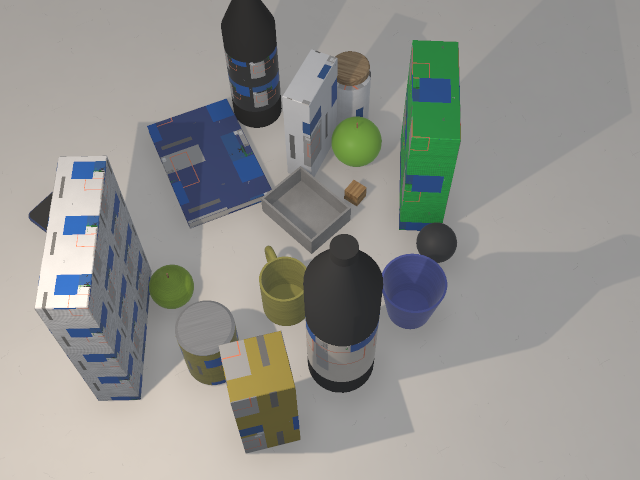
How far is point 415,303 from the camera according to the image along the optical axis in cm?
117.5

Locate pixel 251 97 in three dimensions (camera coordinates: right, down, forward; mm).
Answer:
(-102, -212, 1269)

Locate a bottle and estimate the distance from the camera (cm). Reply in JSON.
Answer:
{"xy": [342, 314], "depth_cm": 91.2}

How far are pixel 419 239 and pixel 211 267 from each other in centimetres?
29.6

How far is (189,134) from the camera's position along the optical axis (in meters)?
1.310

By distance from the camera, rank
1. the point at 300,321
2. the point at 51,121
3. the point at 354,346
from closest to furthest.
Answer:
the point at 354,346 < the point at 300,321 < the point at 51,121

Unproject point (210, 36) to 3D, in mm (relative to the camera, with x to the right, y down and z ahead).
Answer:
(-183, -341, 1430)

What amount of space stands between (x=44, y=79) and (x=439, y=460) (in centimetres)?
86.3

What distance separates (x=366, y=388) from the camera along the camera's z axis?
111.9 cm

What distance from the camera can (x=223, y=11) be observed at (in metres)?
1.458

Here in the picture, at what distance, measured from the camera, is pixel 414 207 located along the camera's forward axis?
118.3 cm

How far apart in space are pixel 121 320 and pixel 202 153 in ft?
1.186

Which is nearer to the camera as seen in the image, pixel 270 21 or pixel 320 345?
pixel 320 345

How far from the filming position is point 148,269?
118.5 cm

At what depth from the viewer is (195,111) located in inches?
52.43

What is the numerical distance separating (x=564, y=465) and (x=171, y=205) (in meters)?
0.652

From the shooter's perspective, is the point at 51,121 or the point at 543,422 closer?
the point at 543,422

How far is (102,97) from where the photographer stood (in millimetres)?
1367

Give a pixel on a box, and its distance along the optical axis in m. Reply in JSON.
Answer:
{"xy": [95, 279], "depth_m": 0.902}
